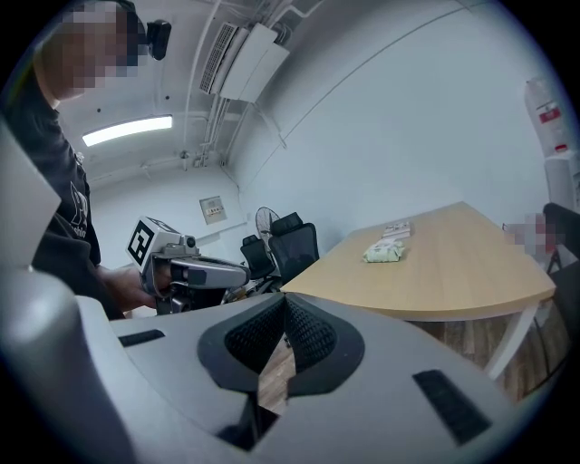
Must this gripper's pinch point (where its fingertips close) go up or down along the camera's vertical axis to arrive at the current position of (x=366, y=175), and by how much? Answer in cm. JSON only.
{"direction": "up", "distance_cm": 51.5}

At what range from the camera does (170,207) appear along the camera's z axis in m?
2.285

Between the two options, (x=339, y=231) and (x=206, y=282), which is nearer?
(x=206, y=282)

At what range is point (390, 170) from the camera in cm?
92.7

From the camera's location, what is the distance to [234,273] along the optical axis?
166 mm

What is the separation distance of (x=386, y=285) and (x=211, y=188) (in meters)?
3.409

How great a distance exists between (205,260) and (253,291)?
2.891 meters

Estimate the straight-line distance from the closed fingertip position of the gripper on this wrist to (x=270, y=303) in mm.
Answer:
15

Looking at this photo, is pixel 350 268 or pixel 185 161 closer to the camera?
pixel 350 268

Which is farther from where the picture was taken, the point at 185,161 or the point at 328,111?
the point at 185,161

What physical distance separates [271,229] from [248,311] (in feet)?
4.513

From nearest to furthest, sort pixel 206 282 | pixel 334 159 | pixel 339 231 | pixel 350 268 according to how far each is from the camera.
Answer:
pixel 206 282 → pixel 350 268 → pixel 334 159 → pixel 339 231

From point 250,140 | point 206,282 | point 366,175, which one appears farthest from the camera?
point 250,140

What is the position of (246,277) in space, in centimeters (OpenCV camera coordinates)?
(-5.4, 7.0, 17.6)

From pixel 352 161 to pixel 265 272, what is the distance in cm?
227.2

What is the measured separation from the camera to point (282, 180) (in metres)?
1.970

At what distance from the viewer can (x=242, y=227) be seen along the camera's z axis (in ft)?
10.205

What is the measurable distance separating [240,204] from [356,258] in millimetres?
2992

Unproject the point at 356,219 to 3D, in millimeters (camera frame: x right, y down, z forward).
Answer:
(711, -66, 1297)

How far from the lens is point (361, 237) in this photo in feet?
3.308

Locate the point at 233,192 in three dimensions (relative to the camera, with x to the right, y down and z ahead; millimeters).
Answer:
(-1297, -820, 3148)

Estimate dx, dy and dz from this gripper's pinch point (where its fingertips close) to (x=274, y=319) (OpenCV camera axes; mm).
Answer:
(-2, 15, -19)

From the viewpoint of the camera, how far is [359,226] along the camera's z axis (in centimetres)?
128.9

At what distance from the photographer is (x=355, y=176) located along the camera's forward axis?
1.172 m

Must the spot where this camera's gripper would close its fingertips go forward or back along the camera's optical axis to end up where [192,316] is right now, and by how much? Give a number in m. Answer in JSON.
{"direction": "back", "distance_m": 0.051}

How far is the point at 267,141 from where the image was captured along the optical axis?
1.942m

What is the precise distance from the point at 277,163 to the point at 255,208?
3.839ft
